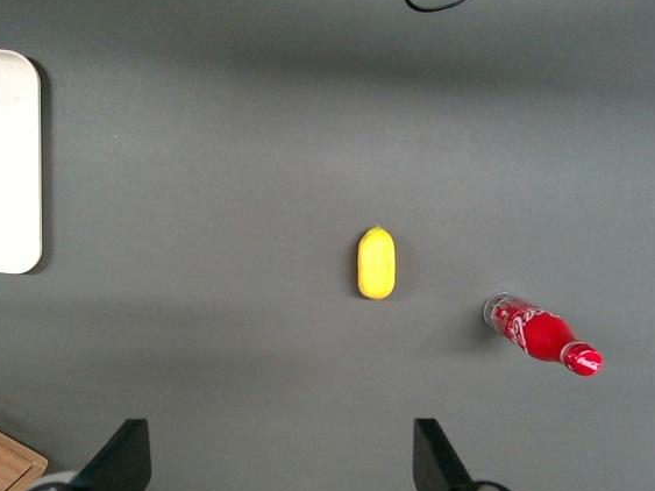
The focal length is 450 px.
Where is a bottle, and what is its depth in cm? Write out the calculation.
Location: (540, 332)
Opposite edges: (532, 356), (554, 314)
Size in pixels = √((554 - 532)² + (356 - 314)²) = 47 px
Actual size ≈ 5.2 cm
Distance = focal length · actual size / size in pixels = 450 · 5.2 / 47 = 49.8 cm
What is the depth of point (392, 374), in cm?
59.7
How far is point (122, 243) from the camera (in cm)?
56.4
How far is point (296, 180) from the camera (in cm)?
55.4
